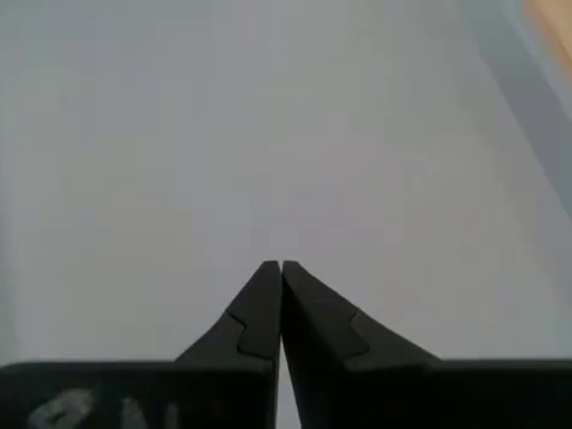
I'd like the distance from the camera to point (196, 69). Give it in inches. 9.1 inches
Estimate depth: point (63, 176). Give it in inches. 8.6 inches
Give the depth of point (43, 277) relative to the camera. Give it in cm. 20.3 centimetres
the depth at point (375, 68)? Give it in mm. 231 millimetres
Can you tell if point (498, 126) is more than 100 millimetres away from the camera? yes
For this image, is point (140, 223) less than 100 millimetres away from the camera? no
